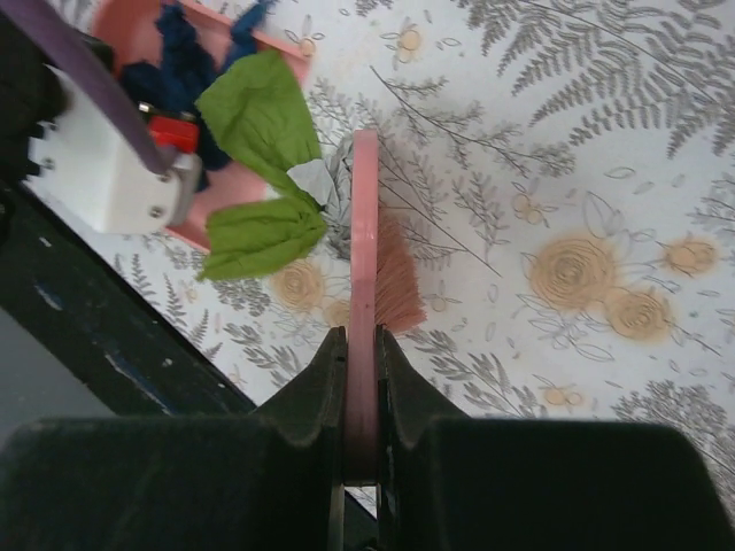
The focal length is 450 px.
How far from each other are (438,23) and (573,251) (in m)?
0.141

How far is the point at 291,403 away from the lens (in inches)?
3.33

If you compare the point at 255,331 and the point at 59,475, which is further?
the point at 255,331

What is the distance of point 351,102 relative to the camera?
0.260 metres

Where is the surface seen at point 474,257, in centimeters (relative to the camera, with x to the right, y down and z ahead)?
(6.2, -1.3, 26.3)

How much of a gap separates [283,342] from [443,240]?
14.1cm

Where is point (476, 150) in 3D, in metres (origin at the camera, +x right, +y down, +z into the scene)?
(0.059, -0.071, 0.245)

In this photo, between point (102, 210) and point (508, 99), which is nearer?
point (102, 210)

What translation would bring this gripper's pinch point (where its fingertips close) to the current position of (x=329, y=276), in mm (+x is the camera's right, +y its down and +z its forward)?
(-24, -22, 150)

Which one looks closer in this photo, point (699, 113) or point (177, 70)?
point (699, 113)

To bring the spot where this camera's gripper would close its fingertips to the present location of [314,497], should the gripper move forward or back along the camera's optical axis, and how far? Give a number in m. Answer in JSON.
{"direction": "back", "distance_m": 0.094}

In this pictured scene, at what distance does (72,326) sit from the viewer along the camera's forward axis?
0.402 meters

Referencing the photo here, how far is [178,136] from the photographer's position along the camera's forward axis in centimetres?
20.2

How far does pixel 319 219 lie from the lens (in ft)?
0.917

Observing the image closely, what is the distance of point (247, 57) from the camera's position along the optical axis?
25.7cm

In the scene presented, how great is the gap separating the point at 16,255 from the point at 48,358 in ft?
0.333

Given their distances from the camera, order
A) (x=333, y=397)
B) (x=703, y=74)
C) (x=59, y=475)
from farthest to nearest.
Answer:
(x=703, y=74) → (x=333, y=397) → (x=59, y=475)

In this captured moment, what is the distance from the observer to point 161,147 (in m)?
0.202

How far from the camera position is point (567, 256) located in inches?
9.68

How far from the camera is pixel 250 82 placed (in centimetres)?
26.2

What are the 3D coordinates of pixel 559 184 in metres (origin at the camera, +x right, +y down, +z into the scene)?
(0.101, -0.051, 0.237)

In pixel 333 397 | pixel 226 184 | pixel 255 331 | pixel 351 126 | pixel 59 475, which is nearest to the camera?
pixel 59 475

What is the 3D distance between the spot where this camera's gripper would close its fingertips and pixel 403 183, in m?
0.139

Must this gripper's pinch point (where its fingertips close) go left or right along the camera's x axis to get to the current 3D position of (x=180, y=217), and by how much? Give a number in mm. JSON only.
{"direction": "left", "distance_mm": 98}

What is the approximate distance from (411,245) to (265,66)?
0.134m

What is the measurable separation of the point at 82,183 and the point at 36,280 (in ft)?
0.845
